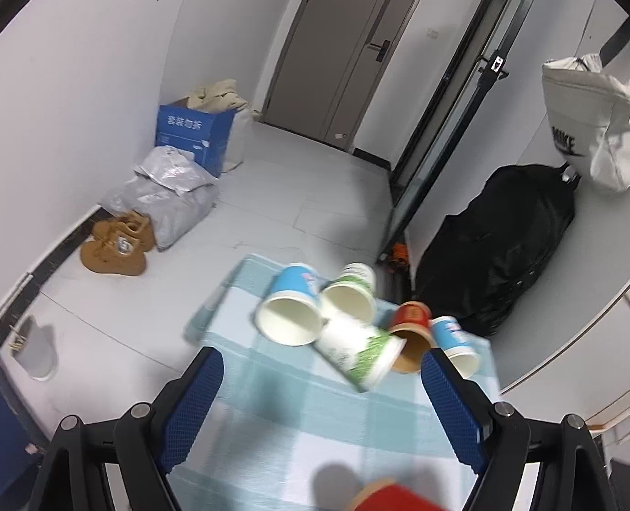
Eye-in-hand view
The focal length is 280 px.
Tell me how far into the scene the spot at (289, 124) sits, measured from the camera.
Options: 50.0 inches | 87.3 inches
87.3 inches

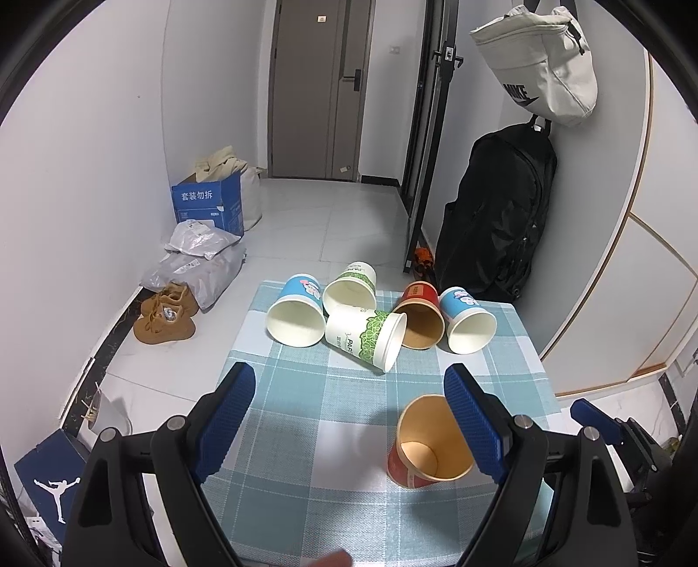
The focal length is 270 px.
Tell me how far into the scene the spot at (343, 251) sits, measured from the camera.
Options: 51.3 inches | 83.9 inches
51.3 inches

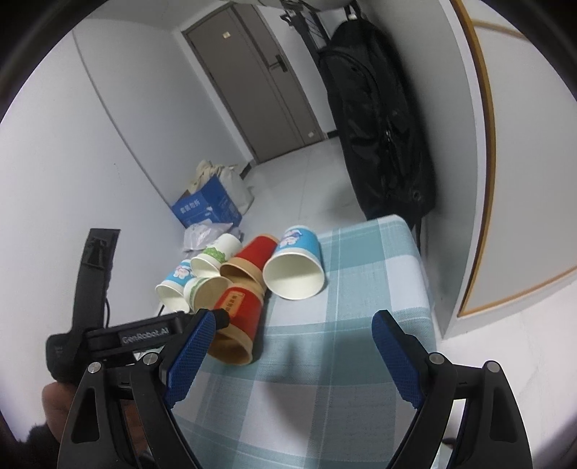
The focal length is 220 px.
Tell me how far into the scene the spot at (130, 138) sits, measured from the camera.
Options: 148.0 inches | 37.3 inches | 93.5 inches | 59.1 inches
37.3 inches

